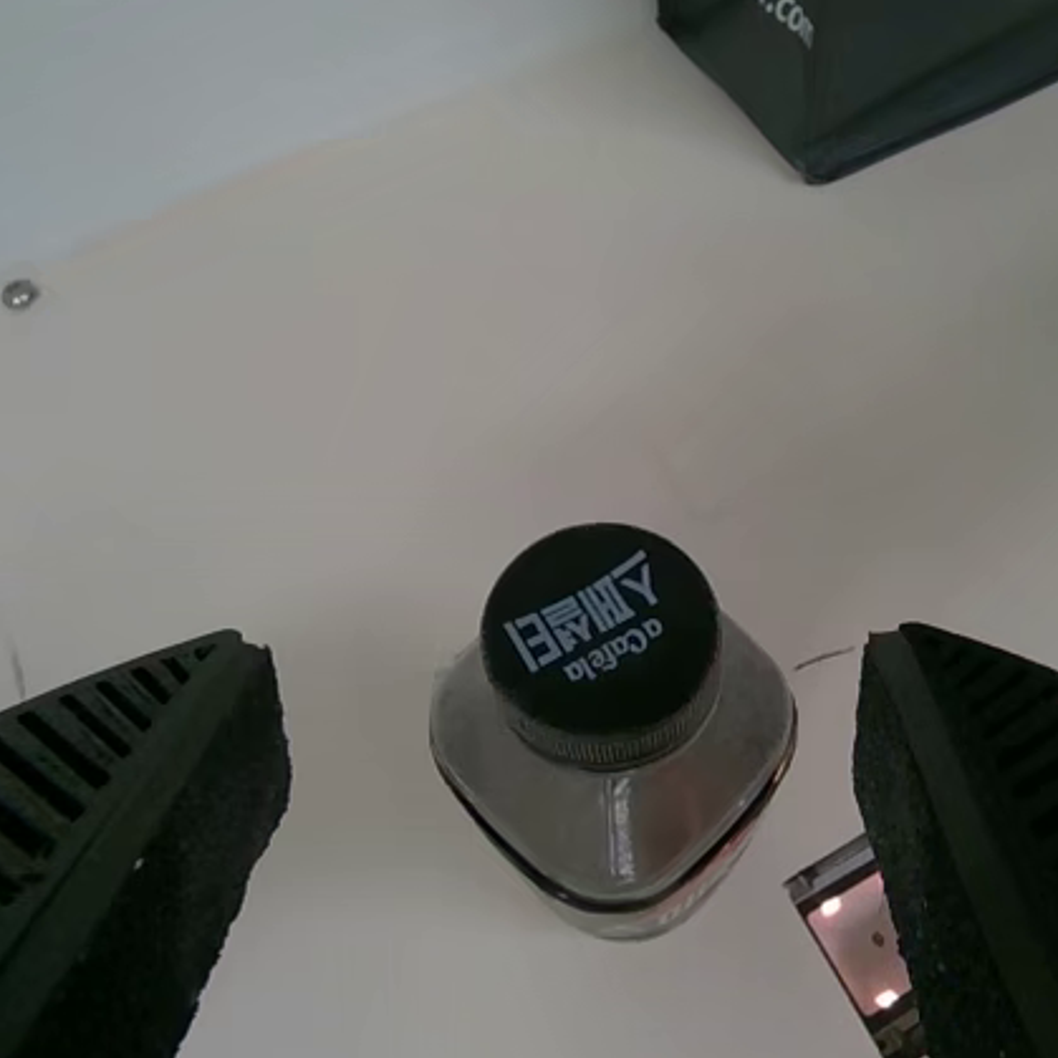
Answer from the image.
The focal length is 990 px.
Measured in real life, the narrower of the bottle and the ribbed black cap near (599, 632) is the ribbed black cap.
The displacement taking the ribbed black cap near (599, 632) to the bottle near (612, 728), expressed in the camera's left/right, up/down and forward/back, is 0.1 in right, 0.6 in down and 0.3 in back.
